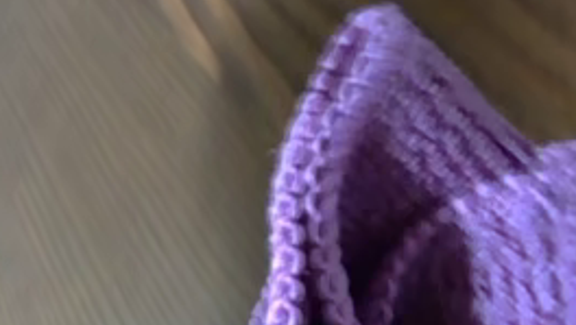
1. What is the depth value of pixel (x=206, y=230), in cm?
20.4 cm
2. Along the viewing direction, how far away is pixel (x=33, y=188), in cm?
25.9 cm
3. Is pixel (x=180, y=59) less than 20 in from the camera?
yes
